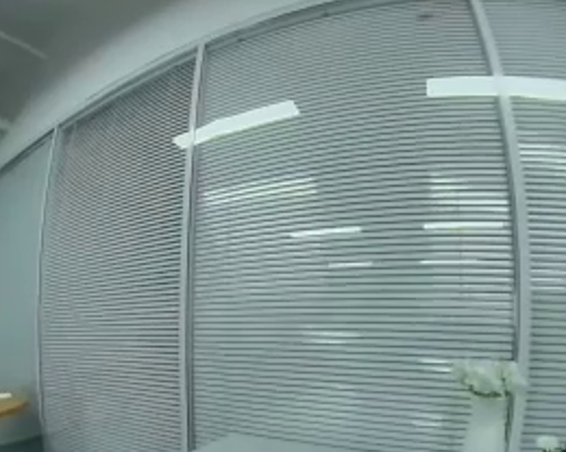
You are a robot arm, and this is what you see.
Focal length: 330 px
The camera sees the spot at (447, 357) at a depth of 83.2 centimetres.
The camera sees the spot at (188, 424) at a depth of 104.8 centimetres.
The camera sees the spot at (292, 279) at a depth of 108.6 centimetres.
